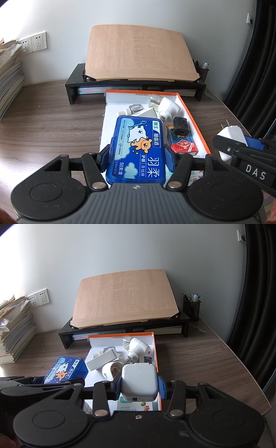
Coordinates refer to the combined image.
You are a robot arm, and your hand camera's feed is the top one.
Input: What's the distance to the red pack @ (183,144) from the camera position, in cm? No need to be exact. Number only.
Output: 28
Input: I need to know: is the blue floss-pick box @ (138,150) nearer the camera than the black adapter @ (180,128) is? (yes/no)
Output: yes
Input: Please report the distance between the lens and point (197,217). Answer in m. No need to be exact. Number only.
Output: 0.04
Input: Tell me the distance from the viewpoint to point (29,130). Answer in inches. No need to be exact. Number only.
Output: 11
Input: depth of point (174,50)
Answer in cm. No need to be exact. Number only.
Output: 43
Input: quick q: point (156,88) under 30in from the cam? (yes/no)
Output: yes
